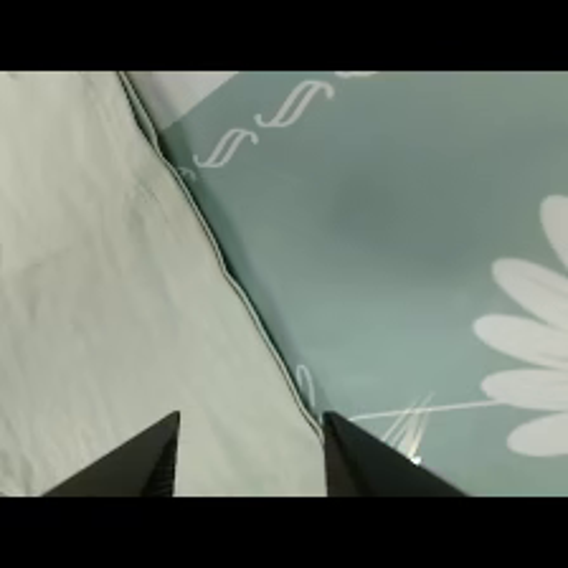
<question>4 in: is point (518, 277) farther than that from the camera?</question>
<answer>Yes.</answer>
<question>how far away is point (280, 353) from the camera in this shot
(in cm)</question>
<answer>Estimated at 26.1 cm.</answer>
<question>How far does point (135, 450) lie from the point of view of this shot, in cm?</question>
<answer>15.7 cm or so.</answer>
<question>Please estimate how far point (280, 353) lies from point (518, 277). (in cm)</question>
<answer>10.9 cm</answer>
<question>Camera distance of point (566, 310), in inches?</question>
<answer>About 7.0 in.</answer>
